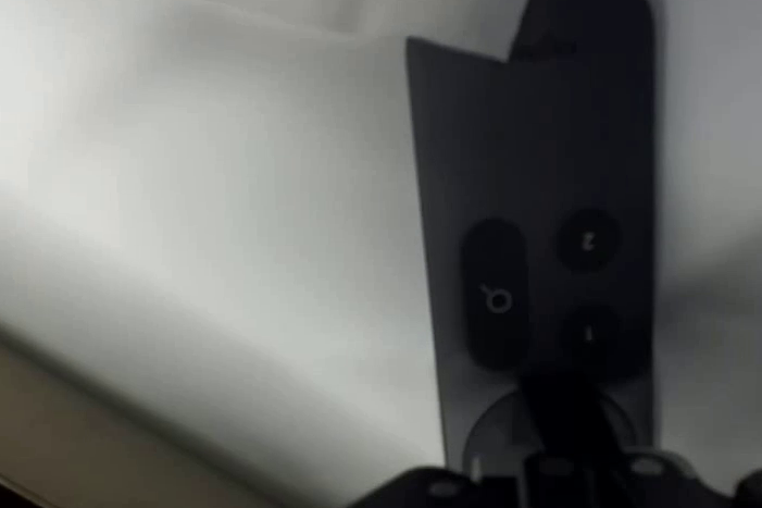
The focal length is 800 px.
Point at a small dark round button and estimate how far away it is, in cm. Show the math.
Pixel: (590, 235)
Edges: (564, 264), (611, 217)
Size in the image = √((611 - 564)² + (264 - 217)²) = 66 px
True size ≈ 1.3 cm
Distance from the camera = focal length · true size / size in the image = 800 · 1.3 / 66 = 15.8 cm
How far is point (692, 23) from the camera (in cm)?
14.9
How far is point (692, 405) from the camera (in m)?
0.179
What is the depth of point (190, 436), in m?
0.178
